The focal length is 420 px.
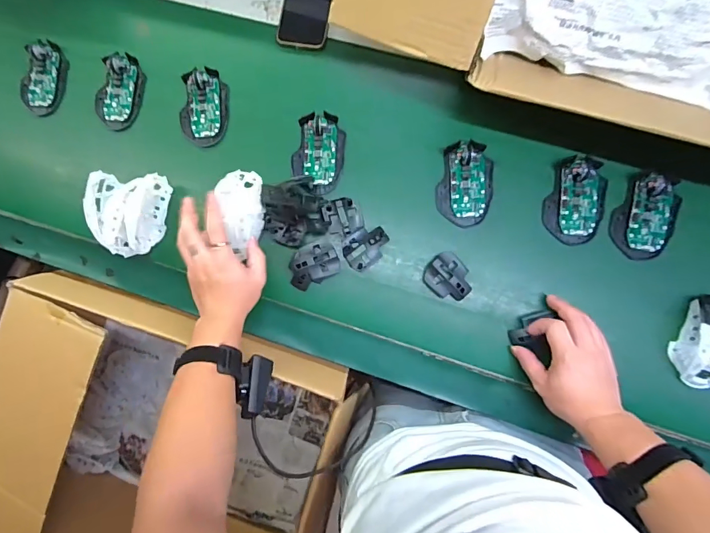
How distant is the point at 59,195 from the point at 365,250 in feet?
1.586

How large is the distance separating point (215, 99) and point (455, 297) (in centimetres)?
45.3

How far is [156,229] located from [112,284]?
10.7 cm

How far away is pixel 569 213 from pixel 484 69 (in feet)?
0.759

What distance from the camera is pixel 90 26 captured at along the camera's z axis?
0.619 m

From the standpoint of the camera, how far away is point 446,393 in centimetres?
60.0

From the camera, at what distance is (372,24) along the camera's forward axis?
1.535 ft

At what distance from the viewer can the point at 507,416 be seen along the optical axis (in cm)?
58.0

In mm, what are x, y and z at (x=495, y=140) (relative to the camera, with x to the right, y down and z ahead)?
(192, -175, 603)

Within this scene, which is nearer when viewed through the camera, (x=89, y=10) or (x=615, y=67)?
(x=615, y=67)

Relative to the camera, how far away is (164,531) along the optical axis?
12.12 inches

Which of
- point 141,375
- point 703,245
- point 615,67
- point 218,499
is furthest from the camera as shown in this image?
point 141,375

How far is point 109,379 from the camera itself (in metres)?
0.758

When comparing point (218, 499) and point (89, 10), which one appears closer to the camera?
point (218, 499)

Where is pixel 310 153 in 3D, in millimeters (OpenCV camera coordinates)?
(-67, -164, 601)

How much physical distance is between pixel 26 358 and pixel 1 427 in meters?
0.100

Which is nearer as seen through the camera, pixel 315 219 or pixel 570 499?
pixel 570 499

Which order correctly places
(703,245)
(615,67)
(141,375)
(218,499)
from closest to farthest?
(218,499) < (615,67) < (703,245) < (141,375)

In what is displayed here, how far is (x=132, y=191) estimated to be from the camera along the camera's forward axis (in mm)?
549

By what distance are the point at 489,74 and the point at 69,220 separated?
2.033 ft

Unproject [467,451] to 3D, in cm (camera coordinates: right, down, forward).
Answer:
(11.4, 19.1, 44.4)

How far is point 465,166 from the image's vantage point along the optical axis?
58.9cm

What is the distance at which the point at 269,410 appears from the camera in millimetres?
788
